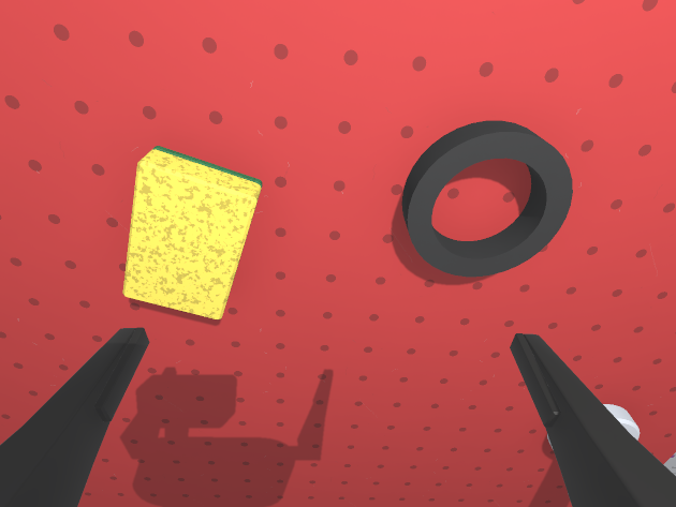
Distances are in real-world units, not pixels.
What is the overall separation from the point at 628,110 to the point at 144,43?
300 millimetres

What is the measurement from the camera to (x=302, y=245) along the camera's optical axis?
1.011 ft

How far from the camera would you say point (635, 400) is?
16.81 inches

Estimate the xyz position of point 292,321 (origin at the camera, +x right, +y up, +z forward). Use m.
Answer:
(-0.040, -0.060, 0.352)

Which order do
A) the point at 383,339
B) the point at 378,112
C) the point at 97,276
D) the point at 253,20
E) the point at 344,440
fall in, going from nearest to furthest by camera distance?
1. the point at 253,20
2. the point at 378,112
3. the point at 97,276
4. the point at 383,339
5. the point at 344,440

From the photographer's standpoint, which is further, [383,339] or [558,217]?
[383,339]

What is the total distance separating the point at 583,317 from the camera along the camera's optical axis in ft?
1.173

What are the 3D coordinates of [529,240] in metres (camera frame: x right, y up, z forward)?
(0.135, 0.009, 0.281)

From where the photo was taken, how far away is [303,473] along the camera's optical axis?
0.496 meters

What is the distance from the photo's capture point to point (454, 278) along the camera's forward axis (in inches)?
12.95

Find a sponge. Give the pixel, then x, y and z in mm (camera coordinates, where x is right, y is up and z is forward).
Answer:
(187, 232), at (-100, 14, 264)

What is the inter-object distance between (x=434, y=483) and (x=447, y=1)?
53.4 cm

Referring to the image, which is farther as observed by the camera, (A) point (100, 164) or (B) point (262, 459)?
(B) point (262, 459)

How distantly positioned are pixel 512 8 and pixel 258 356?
0.329 m

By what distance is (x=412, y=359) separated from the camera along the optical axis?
38.3cm

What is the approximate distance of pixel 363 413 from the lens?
0.429 metres

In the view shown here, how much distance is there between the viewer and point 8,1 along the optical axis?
8.52 inches

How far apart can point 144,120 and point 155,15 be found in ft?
0.201
